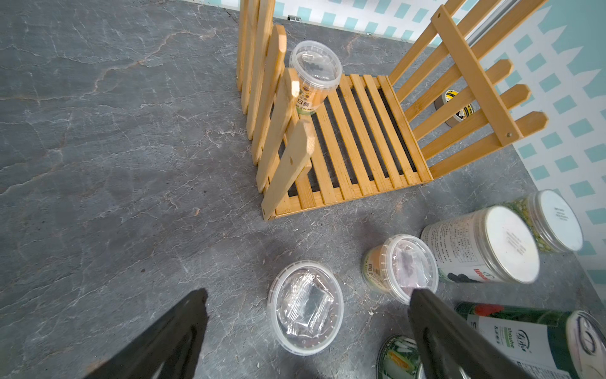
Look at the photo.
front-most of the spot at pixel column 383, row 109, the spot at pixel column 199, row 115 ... the spot at pixel column 199, row 115
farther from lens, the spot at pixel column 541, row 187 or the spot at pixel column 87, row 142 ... the spot at pixel column 541, row 187
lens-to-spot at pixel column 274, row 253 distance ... 25.1cm
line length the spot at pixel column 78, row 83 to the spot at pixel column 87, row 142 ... 7.6cm
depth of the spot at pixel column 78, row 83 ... 24.7cm
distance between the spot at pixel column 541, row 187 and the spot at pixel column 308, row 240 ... 67.3cm
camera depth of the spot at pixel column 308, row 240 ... 27.1cm
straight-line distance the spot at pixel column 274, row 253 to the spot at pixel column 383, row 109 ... 30.0cm
